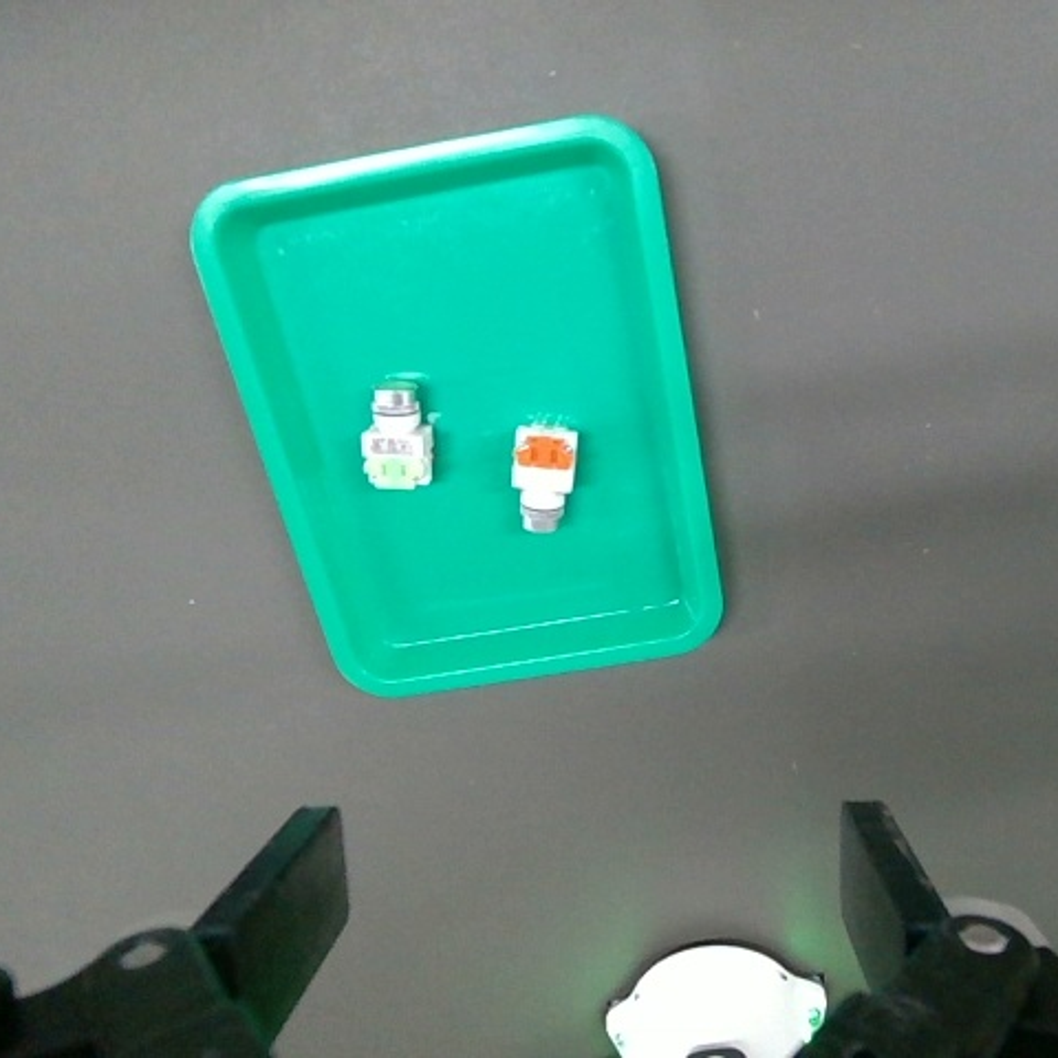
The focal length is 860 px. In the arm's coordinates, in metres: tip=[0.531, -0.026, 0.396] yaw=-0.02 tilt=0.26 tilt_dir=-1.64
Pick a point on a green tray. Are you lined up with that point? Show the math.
Green tray: at (494, 270)
Going straight down, the gripper lands at: (640, 422)
Error right in the image ≈ -0.085 m
Error up in the image ≈ 0.094 m
Image right, in the arm's axes = (cos(yaw), sin(yaw)) = (cos(-0.02), sin(-0.02)) = (1.000, -0.020)
Image up, in the arm's axes = (-sin(yaw), cos(yaw)) = (0.020, 1.000)
Move = error right * image right + error up * image up = -0.085 * (1.000, -0.020) + 0.094 * (0.020, 1.000) = (-0.083, 0.096) m
Goal = tip + move = (0.531, -0.026) + (-0.083, 0.096) = (0.448, 0.070) m
Length of the move = sqrt((-0.083)^2 + 0.096^2) = 0.127 m
Lined up (within 0.02 m)? 0.127 >= 0.02, so no
